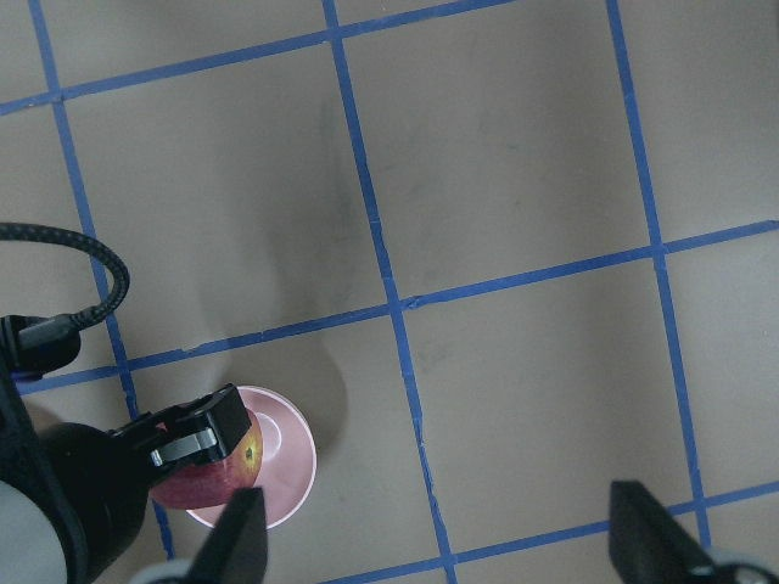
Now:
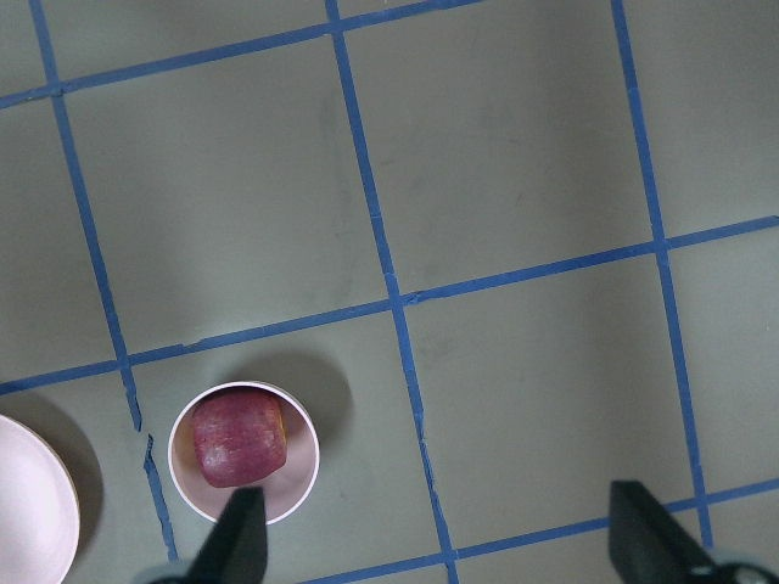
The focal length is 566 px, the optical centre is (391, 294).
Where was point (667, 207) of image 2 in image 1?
[664, 212]
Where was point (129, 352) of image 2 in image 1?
[129, 357]
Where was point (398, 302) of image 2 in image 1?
[397, 307]
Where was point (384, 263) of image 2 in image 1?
[382, 268]
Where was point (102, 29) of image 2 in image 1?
[103, 37]
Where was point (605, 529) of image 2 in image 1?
[605, 532]
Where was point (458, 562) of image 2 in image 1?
[457, 567]
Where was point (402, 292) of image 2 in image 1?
[401, 297]
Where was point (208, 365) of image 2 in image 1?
[208, 370]
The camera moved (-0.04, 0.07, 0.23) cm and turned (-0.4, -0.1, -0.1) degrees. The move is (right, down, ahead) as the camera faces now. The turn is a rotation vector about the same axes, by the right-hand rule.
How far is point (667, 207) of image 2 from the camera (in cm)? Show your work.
Match in image 1: (664, 212)
Lens distortion: small
Corrected for the turn = (664, 212) rotated by (0.4, 0.1, 0.1) degrees = (666, 208)
Disparity in x = 666 − 667 = -1 px, too small to triangulate
Depth by eye ≈ 48.7 cm
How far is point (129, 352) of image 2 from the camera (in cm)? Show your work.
Match in image 1: (129, 357)
Lens distortion: small
Corrected for the turn = (129, 357) rotated by (0.4, 0.1, 0.1) degrees = (130, 352)
Disparity in x = 130 − 129 = 1 px, too small to triangulate
Depth by eye ≈ 49.2 cm
